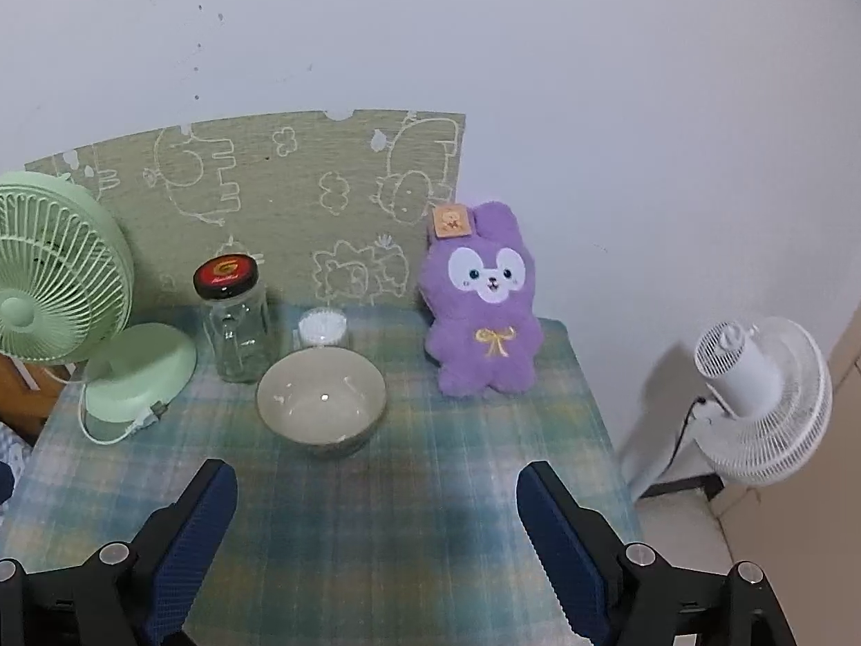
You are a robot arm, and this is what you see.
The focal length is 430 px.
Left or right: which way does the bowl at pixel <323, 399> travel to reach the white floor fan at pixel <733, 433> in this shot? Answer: Right.
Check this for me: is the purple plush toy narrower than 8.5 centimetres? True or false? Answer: False.
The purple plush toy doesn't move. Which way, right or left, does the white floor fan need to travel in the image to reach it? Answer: Left.
